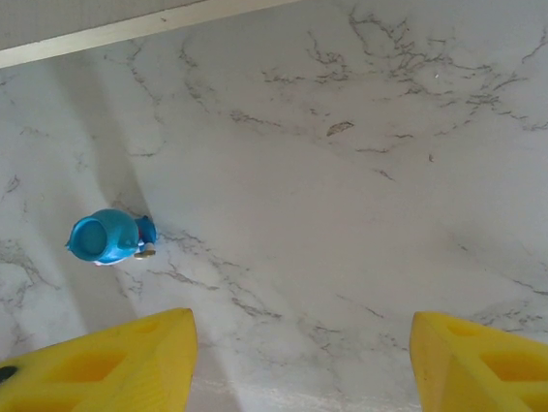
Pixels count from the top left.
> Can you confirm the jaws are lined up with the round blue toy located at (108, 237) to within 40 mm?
No.
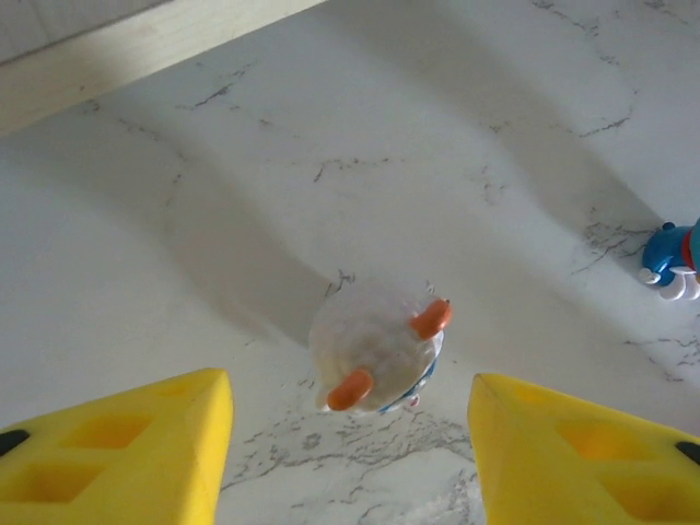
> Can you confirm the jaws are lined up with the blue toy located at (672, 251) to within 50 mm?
No.
